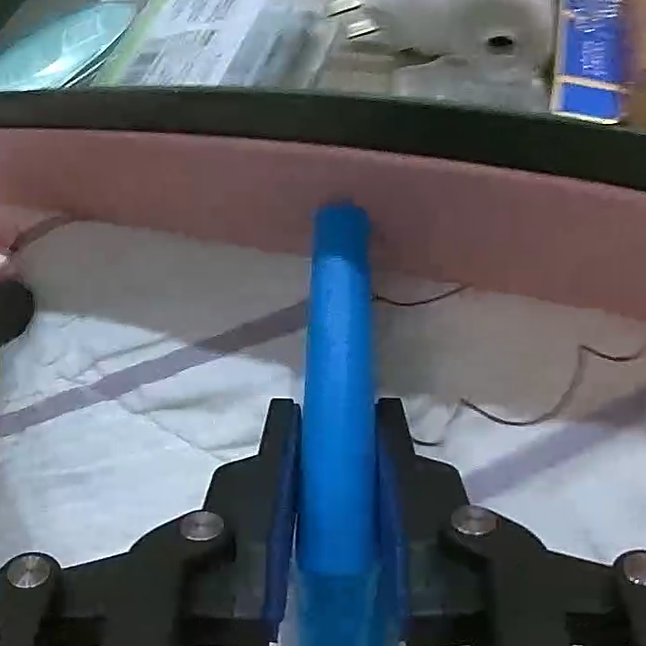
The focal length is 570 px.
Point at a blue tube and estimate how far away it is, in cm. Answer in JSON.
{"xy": [343, 614], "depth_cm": 8.8}
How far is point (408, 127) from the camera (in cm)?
9.3
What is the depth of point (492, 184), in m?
0.095
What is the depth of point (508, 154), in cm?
9.0
